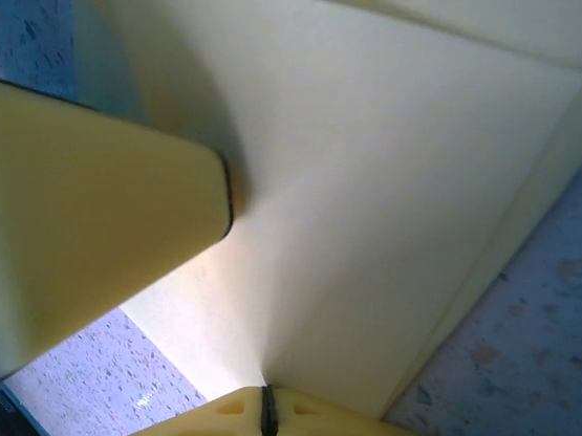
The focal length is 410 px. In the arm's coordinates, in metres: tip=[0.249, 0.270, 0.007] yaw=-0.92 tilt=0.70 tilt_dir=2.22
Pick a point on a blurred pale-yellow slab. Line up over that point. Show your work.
Blurred pale-yellow slab: pixel (62, 200)
Where the gripper would land: (274, 403)
Error right in the picture ≈ -0.006 m
Error up in the picture ≈ 0.057 m
Picture right, in the arm's axes = (cos(yaw), sin(yaw)) = (cos(-0.92), sin(-0.92)) = (0.606, -0.796)
Picture up, in the arm's axes = (-sin(yaw), cos(yaw)) = (0.796, 0.606)
Move = error right * picture right + error up * picture up = -0.006 * (0.606, -0.796) + 0.057 * (0.796, 0.606) = (0.042, 0.039) m
New position = tip + move = (0.249, 0.270) + (0.042, 0.039) = (0.291, 0.309) m
Distance to move = sqrt(0.042^2 + 0.039^2) = 0.057 m
Lined up before the move (within 0.02 m)? 0.057 >= 0.02, so no
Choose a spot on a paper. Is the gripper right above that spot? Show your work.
Paper: pixel (376, 209)
Where the gripper would land: (274, 403)
Error right in the picture ≈ 0.019 m
Error up in the picture ≈ 0.052 m
Picture right, in the arm's axes = (cos(yaw), sin(yaw)) = (cos(-0.92), sin(-0.92)) = (0.606, -0.796)
Picture up, in the arm's axes = (-sin(yaw), cos(yaw)) = (0.796, 0.606)
Move = error right * picture right + error up * picture up = 0.019 * (0.606, -0.796) + 0.052 * (0.796, 0.606) = (0.053, 0.016) m
New position = tip + move = (0.249, 0.270) + (0.053, 0.016) = (0.302, 0.286) m
Distance to move = sqrt(0.053^2 + 0.016^2) = 0.055 m
Lined up (within 0.02 m)? 0.055 >= 0.02, so no
